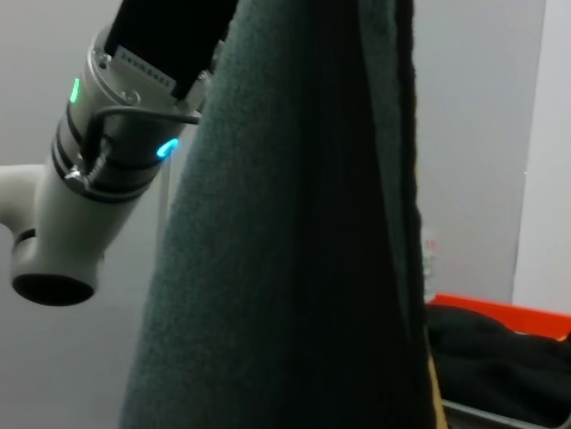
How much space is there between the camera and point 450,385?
44.4 centimetres

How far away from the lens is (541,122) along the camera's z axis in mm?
791

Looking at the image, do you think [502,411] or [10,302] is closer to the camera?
[502,411]

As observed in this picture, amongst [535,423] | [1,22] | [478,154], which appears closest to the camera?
[535,423]

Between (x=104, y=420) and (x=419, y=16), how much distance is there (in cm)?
51.9

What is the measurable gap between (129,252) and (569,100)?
1.554 ft

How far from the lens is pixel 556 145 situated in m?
0.767

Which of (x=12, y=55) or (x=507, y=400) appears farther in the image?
(x=12, y=55)

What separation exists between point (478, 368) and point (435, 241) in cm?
35.0

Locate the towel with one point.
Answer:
(280, 293)

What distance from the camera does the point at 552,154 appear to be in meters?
0.772

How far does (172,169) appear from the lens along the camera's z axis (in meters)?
0.712

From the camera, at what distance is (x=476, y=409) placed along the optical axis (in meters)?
0.432

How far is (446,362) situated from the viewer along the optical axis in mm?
457

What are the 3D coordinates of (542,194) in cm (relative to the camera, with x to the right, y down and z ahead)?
(27.6, -2.2, 78.1)

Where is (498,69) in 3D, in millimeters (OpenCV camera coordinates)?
(231, -157, 789)

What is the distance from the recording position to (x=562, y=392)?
40.7cm

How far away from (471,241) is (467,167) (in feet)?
0.266
